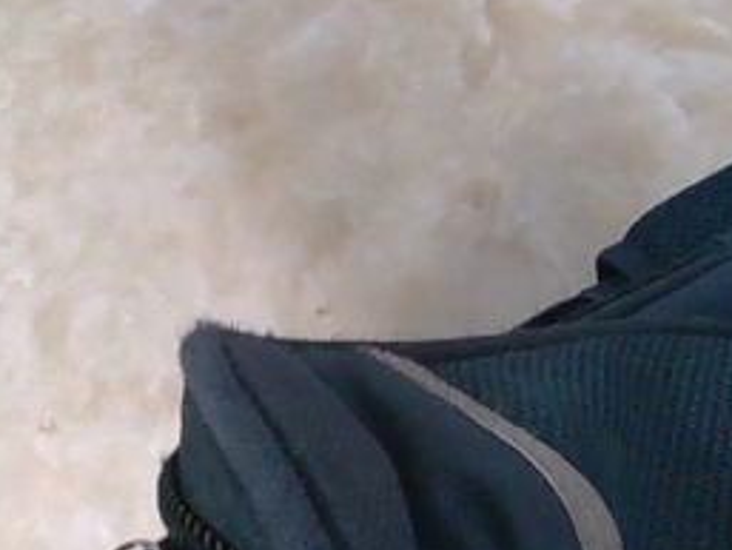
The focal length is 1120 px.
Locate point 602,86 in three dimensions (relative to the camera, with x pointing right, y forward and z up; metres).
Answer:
(0.085, 0.408, 0.068)

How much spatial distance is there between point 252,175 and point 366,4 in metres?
0.095

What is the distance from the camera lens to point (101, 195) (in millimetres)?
455

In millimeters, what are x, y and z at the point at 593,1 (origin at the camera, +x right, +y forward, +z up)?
(88, 434, 105)

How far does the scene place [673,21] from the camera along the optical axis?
41.6cm

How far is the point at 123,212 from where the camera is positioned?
0.446 m

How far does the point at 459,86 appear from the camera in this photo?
43.0 centimetres

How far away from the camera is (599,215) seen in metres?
0.376

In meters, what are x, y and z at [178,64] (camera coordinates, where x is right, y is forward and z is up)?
(-0.082, 0.488, 0.091)

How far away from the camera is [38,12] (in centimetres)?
54.3

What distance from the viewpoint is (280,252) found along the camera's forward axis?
41.0 cm

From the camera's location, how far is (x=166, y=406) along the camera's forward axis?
15.15 inches

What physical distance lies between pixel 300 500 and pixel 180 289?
0.338 m

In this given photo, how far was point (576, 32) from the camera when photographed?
428 millimetres
